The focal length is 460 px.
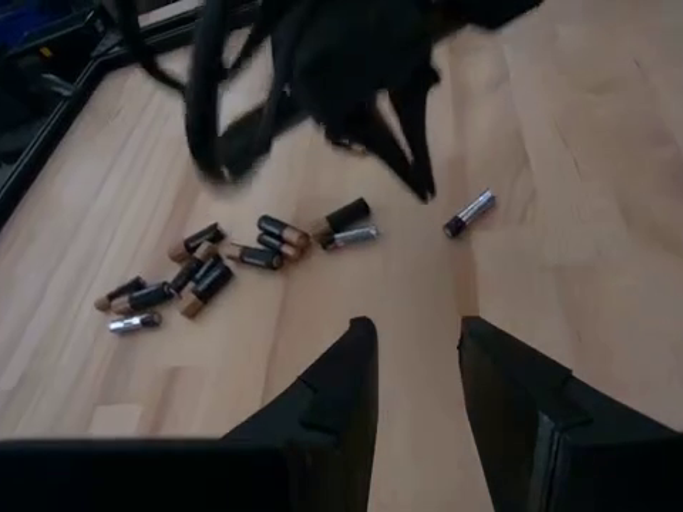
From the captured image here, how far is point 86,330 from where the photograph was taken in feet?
1.281

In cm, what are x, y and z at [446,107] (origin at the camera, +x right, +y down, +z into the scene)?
(9.1, -12.9, 39.5)

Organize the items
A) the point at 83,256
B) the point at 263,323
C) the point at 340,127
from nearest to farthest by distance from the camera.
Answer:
the point at 340,127
the point at 263,323
the point at 83,256

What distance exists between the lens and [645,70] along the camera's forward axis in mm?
337

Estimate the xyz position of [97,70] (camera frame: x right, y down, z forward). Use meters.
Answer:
(-0.372, -0.284, 0.724)

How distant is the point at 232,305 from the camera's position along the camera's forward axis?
1.141 ft

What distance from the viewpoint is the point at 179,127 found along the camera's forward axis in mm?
542

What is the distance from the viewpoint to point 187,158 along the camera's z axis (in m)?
0.495

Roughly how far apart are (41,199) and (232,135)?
0.423m

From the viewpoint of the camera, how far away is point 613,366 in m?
0.226

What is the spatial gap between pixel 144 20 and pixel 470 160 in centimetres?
68.8

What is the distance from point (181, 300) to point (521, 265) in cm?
25.0

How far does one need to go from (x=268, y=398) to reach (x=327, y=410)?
0.785 ft

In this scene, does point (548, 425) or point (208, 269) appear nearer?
point (548, 425)

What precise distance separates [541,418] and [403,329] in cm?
22.5

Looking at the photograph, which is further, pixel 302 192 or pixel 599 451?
pixel 302 192

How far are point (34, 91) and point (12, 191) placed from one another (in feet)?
7.749

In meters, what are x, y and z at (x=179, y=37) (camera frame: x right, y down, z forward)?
(-0.234, -0.318, 0.684)

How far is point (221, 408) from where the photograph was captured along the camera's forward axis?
0.298 m

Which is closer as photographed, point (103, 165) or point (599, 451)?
point (599, 451)

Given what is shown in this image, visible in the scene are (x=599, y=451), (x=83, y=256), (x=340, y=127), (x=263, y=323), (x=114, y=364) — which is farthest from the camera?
(x=83, y=256)

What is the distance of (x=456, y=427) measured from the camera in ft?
0.781

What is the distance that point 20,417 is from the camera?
359 millimetres
